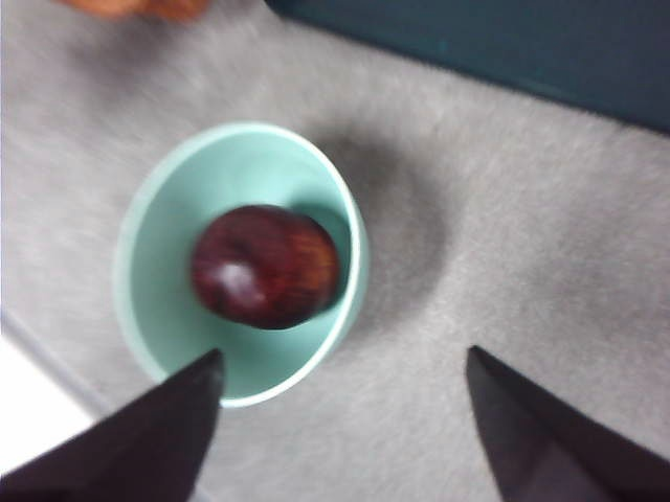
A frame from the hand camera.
> How would the gripper need to translate, in its own coordinates, for its tips to touch the teal bowl at pixel (236, 164)?
52 mm to the left, 29 mm up and 120 mm forward from the fingertips.
> Do I correct left or right to get aligned with the dark maroon plum at pixel (264, 260)?
Left, that's it.
> How far is the dark maroon plum at pixel (264, 260) in front of your fingers, counting only the gripper's forward direction?
About 79 mm, forward only.
